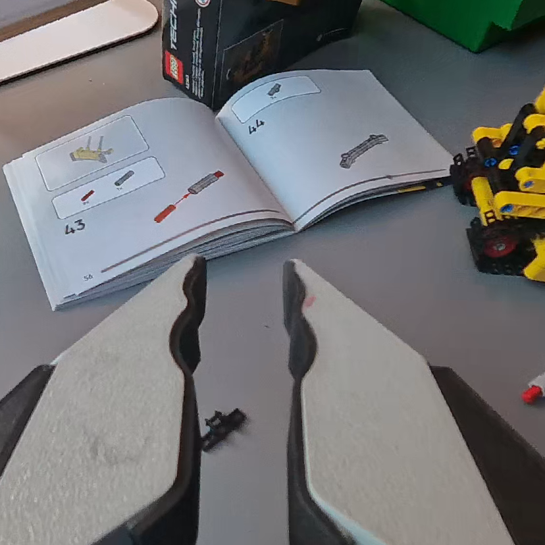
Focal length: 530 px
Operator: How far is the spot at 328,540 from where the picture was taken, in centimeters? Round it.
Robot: 7cm, roughly.
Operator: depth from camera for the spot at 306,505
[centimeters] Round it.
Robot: 7cm from the camera.
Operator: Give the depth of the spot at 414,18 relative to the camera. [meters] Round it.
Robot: 0.43m, roughly.
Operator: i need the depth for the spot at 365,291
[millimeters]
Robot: It's 252mm away.
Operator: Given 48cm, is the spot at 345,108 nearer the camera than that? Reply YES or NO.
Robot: YES
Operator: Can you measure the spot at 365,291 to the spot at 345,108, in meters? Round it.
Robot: Roughly 0.12m.
